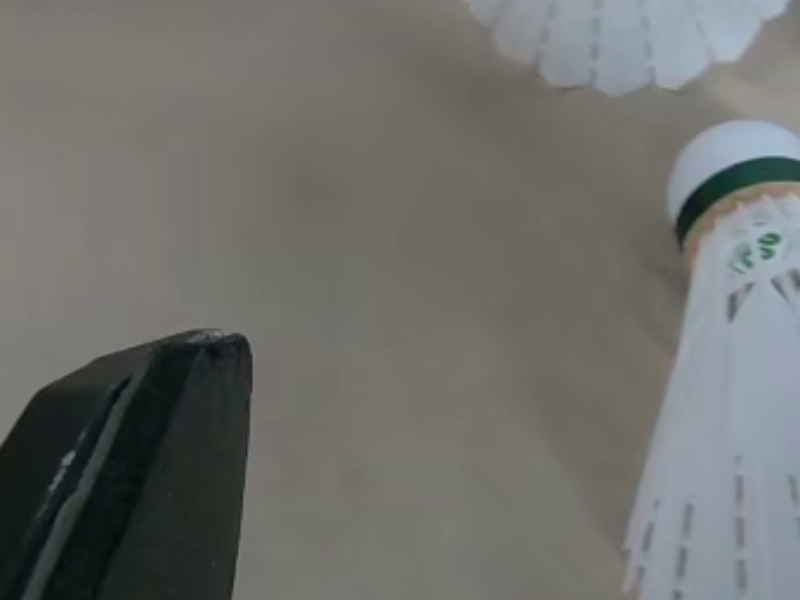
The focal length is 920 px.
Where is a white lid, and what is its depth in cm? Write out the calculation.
Location: (735, 142)
Endpoints: (667, 183), (796, 136)
Apparent size = √((796 - 667)² + (183 - 136)²) = 137 px
True size ≈ 2.1 cm
Distance = focal length · true size / apparent size = 920 · 2.1 / 137 = 14.1 cm
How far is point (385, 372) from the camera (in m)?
0.15
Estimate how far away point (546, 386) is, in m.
0.15
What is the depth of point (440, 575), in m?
0.13
